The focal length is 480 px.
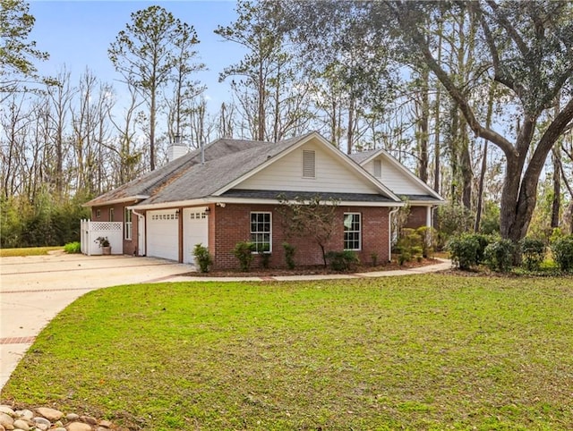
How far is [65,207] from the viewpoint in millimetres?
29438

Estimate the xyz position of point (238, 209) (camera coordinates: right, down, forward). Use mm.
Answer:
(-1505, -183, 15141)

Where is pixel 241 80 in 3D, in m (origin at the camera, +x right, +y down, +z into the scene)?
(-2.98, -8.88, 31.77)

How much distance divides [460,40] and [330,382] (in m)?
16.5

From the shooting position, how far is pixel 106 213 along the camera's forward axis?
2634 cm

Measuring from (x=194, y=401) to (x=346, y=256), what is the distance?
11.0m

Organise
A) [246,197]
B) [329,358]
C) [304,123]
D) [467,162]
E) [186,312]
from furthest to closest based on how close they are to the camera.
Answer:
[304,123] → [467,162] → [246,197] → [186,312] → [329,358]

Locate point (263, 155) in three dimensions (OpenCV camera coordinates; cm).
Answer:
(-81, -214, 1705)

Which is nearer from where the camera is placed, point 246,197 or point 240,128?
point 246,197

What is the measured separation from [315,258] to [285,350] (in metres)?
10.5

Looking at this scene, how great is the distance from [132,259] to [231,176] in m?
6.49

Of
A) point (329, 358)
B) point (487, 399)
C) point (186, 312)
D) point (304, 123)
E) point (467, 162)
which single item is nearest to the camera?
point (487, 399)

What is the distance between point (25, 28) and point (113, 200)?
33.6ft

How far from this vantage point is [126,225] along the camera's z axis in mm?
23141

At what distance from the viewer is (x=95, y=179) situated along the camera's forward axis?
3656 cm

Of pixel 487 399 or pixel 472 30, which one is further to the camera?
pixel 472 30

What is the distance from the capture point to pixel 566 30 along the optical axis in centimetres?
1200

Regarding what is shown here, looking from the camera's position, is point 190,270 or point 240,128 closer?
point 190,270

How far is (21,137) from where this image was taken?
111ft

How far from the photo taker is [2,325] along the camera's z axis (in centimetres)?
749

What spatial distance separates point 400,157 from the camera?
115 ft

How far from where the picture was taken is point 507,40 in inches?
555

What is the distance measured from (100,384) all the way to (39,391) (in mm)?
548
